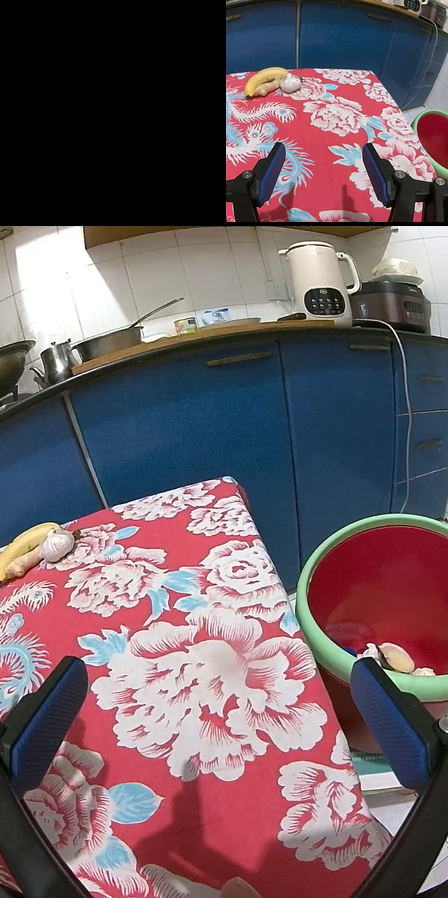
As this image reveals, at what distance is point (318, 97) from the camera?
0.356 m

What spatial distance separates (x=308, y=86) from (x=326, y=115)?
0.116m

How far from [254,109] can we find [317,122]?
5.91 inches

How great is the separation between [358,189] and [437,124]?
0.401 meters

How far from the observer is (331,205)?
17.8 cm

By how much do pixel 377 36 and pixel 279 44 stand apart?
0.452 m

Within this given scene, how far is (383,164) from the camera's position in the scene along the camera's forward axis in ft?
0.292

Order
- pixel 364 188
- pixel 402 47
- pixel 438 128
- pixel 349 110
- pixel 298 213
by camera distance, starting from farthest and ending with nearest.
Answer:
pixel 402 47 → pixel 438 128 → pixel 349 110 → pixel 364 188 → pixel 298 213

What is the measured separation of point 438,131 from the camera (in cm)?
43.4

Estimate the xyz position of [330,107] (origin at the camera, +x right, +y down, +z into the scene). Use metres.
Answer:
(-0.015, -0.007, 0.333)

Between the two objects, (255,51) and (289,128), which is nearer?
(289,128)

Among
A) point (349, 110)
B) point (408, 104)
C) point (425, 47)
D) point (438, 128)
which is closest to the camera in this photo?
point (349, 110)

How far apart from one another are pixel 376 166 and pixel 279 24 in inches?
21.44

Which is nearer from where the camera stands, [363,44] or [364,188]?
[364,188]

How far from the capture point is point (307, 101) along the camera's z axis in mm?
338

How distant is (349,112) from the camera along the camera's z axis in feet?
1.080

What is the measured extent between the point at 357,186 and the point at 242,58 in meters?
0.567

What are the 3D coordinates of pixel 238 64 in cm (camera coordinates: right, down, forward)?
(-38.3, -18.4, 46.0)

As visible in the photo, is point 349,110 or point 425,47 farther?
point 425,47

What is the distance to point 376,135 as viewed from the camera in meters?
0.290

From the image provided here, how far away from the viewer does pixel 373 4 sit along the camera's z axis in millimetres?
486

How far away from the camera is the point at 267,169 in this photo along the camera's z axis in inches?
3.02

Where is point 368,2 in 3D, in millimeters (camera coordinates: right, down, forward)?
(143, -443, 471)
